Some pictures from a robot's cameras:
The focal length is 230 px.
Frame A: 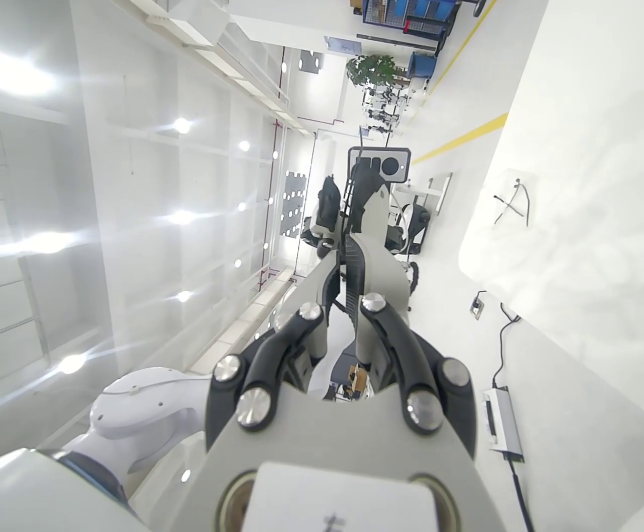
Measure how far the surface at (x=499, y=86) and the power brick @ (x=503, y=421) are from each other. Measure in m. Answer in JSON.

{"answer_m": 2.43}

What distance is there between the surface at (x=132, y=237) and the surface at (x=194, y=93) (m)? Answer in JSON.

{"answer_m": 3.64}

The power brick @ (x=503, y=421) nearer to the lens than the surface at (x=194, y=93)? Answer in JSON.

{"answer": true}

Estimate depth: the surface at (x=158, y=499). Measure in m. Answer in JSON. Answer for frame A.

{"answer_m": 4.44}

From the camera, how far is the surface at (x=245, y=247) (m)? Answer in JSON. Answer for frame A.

{"answer_m": 7.20}

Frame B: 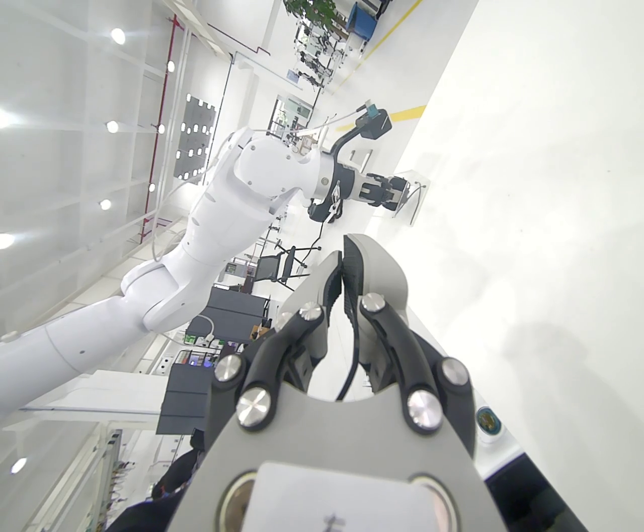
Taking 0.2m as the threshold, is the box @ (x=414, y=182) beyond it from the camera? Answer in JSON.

{"answer": true}

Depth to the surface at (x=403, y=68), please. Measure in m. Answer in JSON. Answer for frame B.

{"answer_m": 2.54}

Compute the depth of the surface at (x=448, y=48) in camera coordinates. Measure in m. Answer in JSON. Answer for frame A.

{"answer_m": 3.79}

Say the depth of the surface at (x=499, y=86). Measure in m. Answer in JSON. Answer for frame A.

{"answer_m": 1.92}

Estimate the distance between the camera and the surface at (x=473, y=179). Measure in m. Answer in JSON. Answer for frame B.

{"answer_m": 0.32}

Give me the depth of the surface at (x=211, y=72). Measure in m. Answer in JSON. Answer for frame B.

{"answer_m": 6.05}

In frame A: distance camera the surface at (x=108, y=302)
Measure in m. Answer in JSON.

{"answer_m": 4.46}

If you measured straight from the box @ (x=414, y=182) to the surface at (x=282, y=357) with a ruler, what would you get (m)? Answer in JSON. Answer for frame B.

{"answer_m": 0.44}

